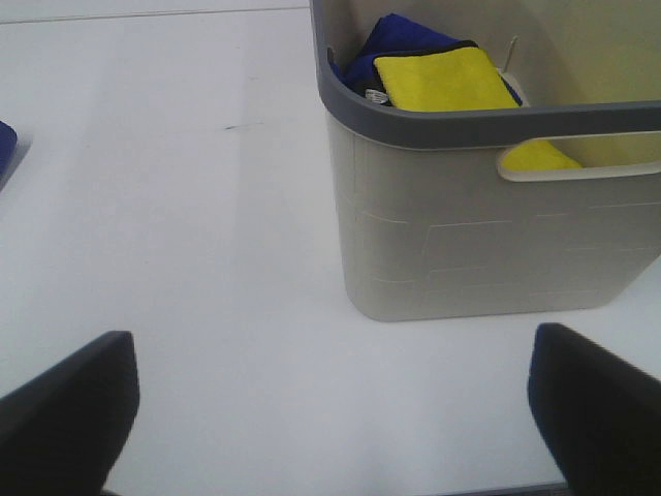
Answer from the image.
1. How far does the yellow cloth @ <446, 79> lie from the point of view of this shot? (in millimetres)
About 478 millimetres
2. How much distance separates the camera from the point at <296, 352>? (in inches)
About 15.2 inches
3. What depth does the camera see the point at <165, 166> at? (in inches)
About 20.0 inches
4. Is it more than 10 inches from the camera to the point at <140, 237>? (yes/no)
Yes
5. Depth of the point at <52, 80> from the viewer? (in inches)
About 23.4 inches
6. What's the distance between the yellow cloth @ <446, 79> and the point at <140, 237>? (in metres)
About 0.310 metres
